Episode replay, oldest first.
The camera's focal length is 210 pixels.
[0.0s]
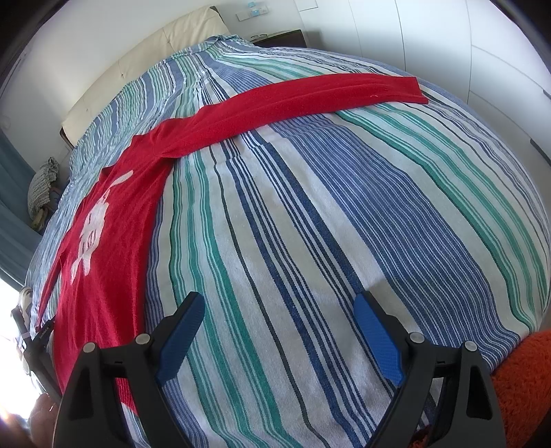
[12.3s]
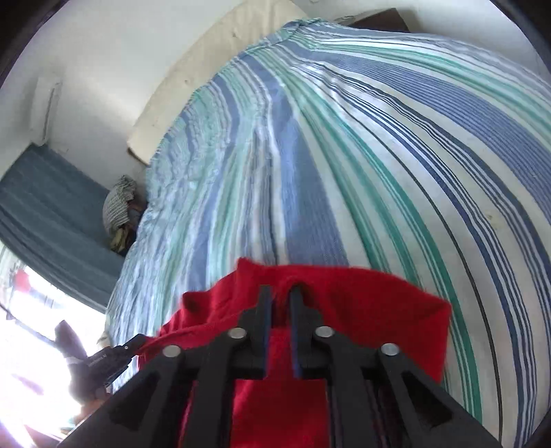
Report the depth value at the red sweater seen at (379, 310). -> About 11.1 cm
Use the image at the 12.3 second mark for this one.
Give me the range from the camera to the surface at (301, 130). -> About 30.5 cm
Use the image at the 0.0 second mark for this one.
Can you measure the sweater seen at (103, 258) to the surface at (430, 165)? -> About 31.8 cm
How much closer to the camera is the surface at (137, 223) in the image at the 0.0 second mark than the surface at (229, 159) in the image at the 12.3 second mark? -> 32.5 cm
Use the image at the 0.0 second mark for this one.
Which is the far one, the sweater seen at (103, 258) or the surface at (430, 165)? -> The sweater seen at (103, 258)
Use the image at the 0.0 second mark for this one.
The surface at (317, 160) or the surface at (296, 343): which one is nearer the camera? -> The surface at (296, 343)
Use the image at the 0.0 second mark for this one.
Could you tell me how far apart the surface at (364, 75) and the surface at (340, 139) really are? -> About 13.5 cm
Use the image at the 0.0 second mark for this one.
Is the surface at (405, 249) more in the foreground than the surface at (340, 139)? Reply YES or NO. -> YES
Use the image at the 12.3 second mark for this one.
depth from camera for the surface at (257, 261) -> About 22.5 cm
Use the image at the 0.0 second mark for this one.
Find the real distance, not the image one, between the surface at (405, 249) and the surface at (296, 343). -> About 7.3 cm
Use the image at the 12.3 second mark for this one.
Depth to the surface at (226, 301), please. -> About 21.9 cm
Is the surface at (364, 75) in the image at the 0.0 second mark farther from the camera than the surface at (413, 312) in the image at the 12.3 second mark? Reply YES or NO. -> YES
